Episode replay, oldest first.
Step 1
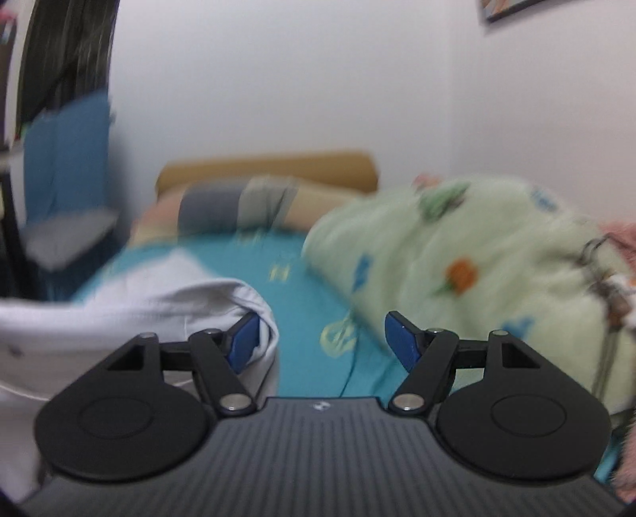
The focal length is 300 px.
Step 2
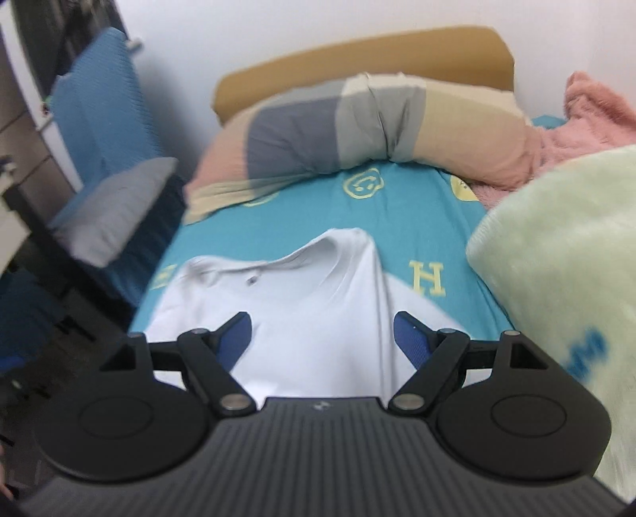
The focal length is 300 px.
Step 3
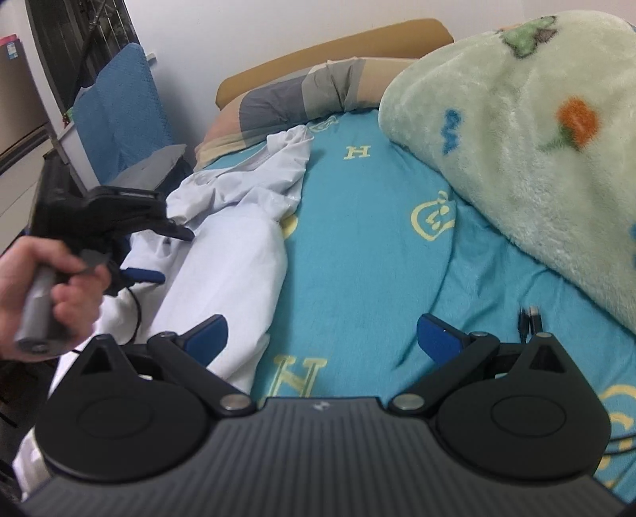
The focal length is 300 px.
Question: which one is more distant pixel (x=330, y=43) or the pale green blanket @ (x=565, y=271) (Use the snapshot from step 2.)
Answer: pixel (x=330, y=43)

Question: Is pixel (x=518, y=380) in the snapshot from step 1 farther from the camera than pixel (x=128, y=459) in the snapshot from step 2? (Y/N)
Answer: Y.

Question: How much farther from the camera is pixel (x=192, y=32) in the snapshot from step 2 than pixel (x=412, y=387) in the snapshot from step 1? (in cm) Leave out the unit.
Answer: 62

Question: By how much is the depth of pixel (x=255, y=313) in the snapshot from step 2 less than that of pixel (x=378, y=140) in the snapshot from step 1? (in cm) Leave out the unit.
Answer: 82

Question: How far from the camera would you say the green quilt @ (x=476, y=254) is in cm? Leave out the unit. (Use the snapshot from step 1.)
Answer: 31

